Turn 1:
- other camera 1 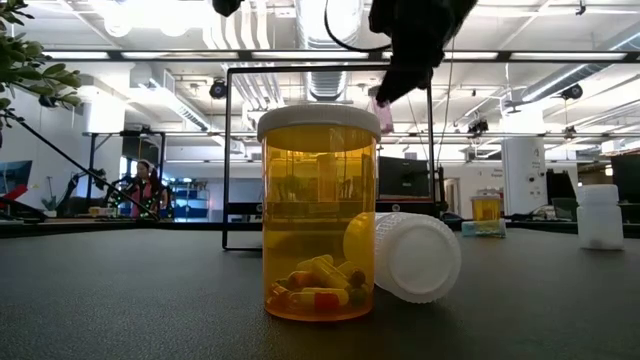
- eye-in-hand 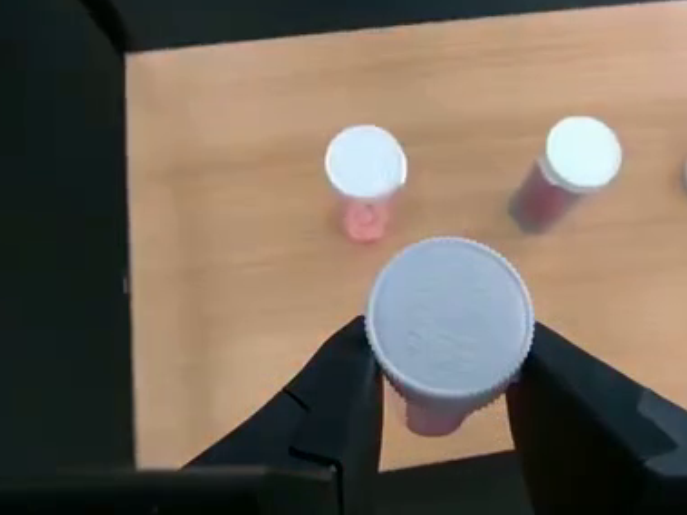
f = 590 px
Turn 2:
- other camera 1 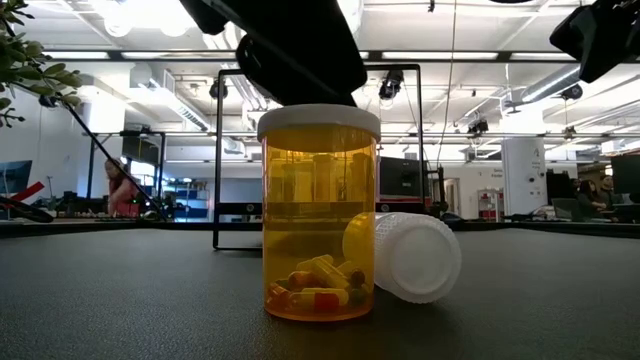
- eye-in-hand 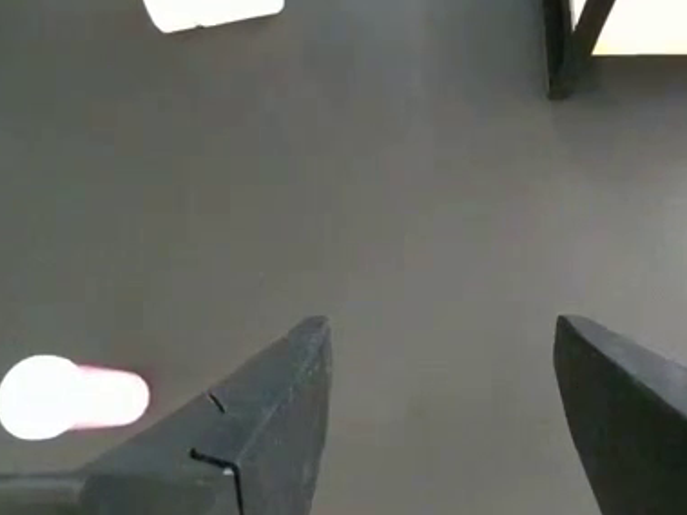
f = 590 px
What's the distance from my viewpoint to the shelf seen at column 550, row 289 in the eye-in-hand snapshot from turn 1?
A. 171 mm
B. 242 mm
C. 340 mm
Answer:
B
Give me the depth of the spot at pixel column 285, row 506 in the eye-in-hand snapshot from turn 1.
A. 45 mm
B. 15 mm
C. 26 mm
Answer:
A
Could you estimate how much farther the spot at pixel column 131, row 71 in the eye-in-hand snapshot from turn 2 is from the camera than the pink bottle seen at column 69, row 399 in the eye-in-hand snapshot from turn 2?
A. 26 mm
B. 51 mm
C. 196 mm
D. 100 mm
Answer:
D
